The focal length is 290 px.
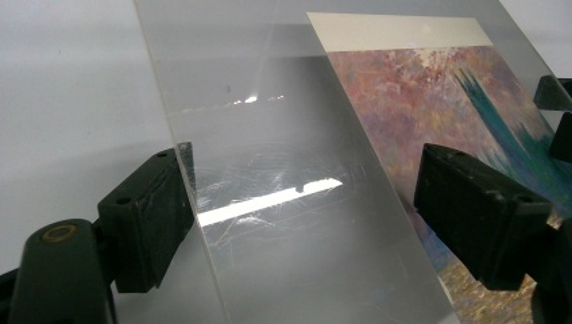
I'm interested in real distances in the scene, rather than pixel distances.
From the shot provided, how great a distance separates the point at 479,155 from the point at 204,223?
0.119m

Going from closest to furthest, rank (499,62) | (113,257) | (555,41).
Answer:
(113,257) → (499,62) → (555,41)

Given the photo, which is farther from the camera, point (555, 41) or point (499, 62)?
point (555, 41)

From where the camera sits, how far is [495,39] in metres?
0.183

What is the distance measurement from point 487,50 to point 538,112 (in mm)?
46

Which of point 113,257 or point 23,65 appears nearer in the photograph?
point 113,257

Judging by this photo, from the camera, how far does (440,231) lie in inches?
3.30

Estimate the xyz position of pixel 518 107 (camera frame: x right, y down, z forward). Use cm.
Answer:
(12.9, -3.0, 15.9)

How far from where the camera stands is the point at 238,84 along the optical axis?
0.134 metres

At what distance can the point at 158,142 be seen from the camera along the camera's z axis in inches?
4.49

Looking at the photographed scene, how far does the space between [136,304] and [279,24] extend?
0.141m

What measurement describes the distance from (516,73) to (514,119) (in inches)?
1.66

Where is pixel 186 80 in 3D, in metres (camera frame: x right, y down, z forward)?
(-0.042, -0.035, 0.124)

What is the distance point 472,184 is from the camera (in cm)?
7.3

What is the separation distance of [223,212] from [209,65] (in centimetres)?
6.9

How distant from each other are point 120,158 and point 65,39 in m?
0.049

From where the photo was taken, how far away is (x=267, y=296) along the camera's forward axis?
10.1cm

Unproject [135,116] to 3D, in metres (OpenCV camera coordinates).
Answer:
(-0.058, -0.017, 0.113)

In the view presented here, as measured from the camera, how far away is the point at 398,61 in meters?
0.134

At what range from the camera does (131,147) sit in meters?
0.110

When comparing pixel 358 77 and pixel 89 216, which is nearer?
pixel 89 216

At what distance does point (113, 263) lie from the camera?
6.2 centimetres

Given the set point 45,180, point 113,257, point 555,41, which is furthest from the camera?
point 555,41
